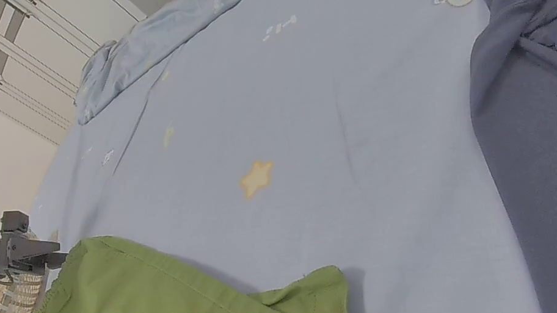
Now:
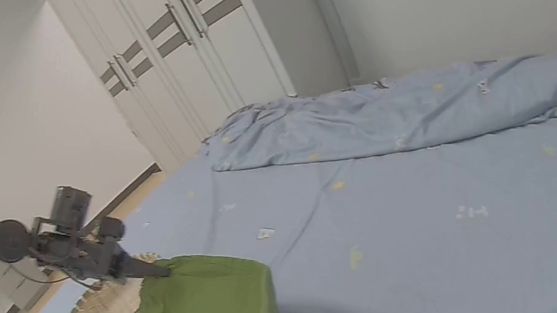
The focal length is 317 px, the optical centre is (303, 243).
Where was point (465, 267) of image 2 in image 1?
[268, 84]
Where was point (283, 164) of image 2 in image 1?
[128, 85]
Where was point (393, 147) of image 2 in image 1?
[214, 13]
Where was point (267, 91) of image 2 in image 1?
[120, 29]
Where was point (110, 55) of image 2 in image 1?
out of view
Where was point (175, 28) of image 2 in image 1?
[10, 8]
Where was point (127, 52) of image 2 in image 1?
out of view
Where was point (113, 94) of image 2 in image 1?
out of view
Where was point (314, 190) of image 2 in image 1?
[147, 92]
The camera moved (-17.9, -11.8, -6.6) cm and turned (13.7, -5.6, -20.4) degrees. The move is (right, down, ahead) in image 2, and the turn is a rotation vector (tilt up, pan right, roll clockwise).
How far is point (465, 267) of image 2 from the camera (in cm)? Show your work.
Match in image 1: (268, 84)
Lens distortion: too large to triangulate
Estimated depth ≈ 40.1 cm
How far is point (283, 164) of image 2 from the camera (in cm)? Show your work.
Match in image 1: (128, 85)
Lens distortion: too large to triangulate
Estimated depth ≈ 89.2 cm
